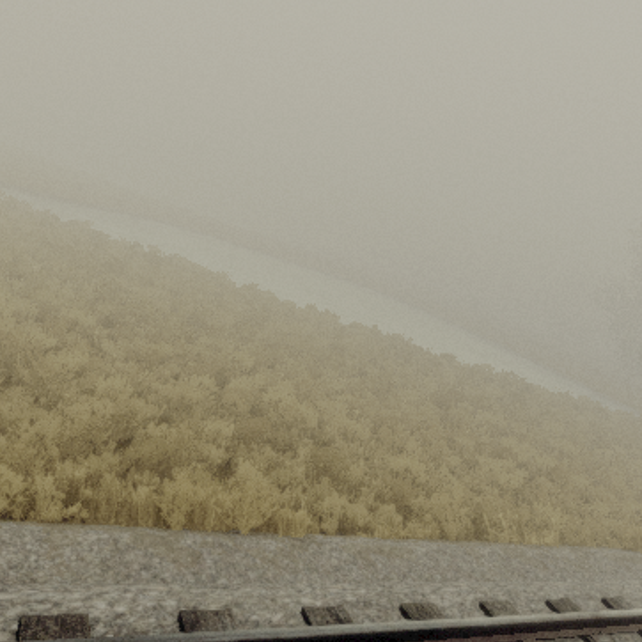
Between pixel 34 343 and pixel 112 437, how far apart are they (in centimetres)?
245

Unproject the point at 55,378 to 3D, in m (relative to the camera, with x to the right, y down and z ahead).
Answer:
(-3.77, 0.75, 8.90)

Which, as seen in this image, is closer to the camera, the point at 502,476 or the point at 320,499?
the point at 320,499

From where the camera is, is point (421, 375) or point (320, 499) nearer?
point (320, 499)

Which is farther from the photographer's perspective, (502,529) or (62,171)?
(62,171)

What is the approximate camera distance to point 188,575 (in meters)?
5.63

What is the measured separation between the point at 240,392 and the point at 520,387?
15165 millimetres

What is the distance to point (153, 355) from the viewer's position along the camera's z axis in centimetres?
1108

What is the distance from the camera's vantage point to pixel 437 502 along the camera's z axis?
8.98 metres

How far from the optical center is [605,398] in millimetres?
34868

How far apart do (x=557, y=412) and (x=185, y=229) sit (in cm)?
3156

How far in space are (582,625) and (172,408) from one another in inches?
253

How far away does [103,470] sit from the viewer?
697 cm

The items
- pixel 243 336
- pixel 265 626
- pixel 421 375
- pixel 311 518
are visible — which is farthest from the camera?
pixel 421 375

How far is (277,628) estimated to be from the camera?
473cm

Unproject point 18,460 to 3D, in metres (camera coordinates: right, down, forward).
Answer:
(-3.18, 1.41, 6.76)

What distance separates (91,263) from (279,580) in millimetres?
13196

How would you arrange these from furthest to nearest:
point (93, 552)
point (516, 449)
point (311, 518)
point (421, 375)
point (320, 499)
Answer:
point (421, 375) → point (516, 449) → point (320, 499) → point (311, 518) → point (93, 552)

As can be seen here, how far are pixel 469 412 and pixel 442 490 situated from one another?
6.25m

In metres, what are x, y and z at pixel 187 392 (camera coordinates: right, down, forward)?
(-2.09, 1.07, 9.69)

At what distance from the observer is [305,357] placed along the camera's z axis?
49.1 feet
